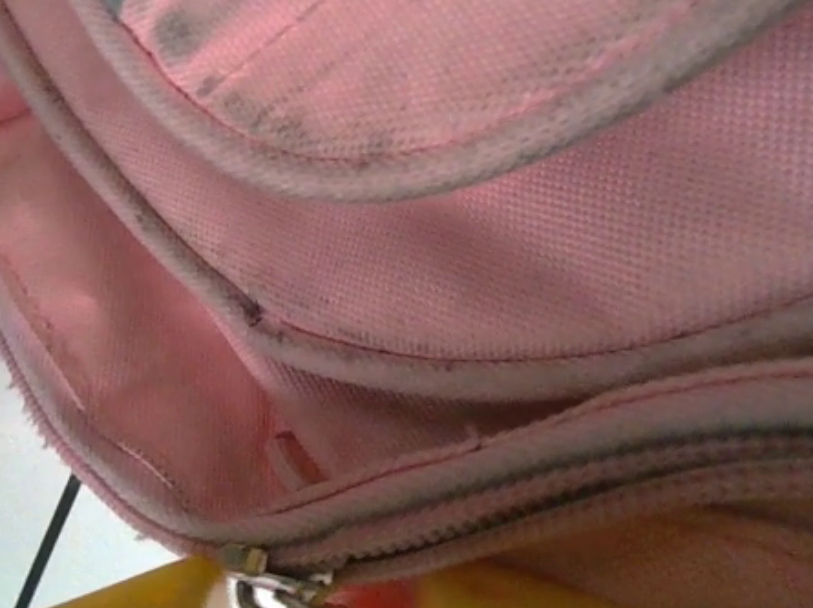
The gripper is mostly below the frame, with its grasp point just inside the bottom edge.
How far to the side of the end effector does the small metal zip puller @ 300,599 lie? Write numbers in words.
=> left two millimetres
